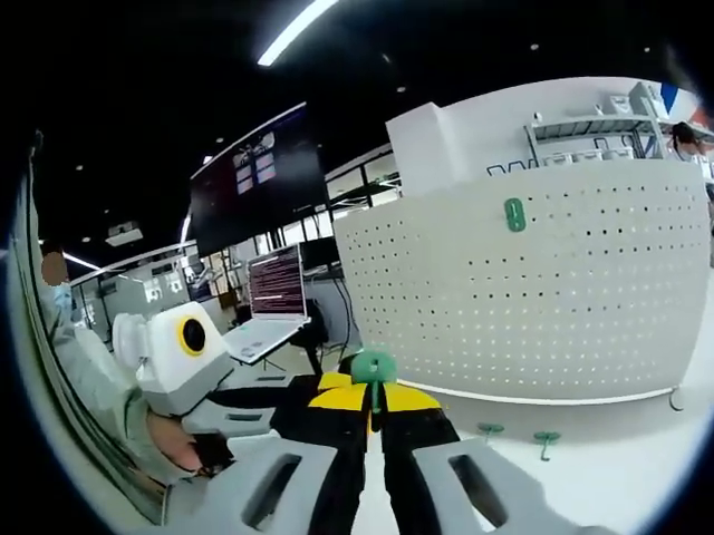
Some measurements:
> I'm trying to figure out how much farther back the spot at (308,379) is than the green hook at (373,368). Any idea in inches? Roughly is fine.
1 in.
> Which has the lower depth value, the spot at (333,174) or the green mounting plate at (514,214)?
The green mounting plate at (514,214).
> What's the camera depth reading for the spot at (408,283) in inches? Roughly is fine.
16 in.
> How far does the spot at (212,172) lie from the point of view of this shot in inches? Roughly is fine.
26 in.
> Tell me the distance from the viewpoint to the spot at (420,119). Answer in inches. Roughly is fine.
96 in.
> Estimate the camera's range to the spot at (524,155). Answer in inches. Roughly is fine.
77 in.
